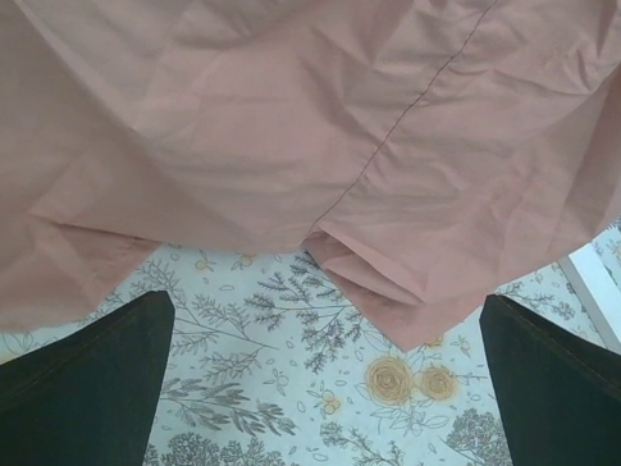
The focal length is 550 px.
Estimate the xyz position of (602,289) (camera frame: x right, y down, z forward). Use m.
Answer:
(0.266, 0.052, 0.486)

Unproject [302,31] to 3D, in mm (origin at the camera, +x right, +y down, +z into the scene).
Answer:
(-3, -94, 258)

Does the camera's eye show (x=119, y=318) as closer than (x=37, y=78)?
Yes

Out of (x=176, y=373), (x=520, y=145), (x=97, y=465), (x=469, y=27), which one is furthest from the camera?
(x=176, y=373)

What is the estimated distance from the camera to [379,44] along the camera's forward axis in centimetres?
24.6

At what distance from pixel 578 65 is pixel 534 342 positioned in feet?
0.619

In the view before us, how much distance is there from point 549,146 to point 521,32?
0.108 metres

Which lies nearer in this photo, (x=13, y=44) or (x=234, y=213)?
(x=13, y=44)

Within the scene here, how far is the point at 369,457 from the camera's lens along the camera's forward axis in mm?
404

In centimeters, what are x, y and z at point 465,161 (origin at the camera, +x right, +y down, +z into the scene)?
(8.5, -3.9, 29.7)

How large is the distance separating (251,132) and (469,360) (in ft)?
0.930

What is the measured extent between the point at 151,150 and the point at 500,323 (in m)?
0.205

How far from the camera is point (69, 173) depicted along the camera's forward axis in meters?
0.385

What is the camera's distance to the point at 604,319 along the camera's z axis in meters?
0.476

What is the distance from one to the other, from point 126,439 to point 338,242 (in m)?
0.305

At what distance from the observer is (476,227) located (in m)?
0.382

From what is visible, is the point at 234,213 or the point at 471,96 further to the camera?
the point at 234,213

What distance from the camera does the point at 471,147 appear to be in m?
0.289

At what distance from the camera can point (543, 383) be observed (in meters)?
0.105

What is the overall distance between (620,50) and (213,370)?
1.096 feet

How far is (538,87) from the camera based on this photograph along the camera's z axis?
0.260 meters

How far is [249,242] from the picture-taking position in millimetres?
384

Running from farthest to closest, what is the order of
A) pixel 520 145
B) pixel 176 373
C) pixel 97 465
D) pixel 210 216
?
pixel 176 373, pixel 210 216, pixel 520 145, pixel 97 465
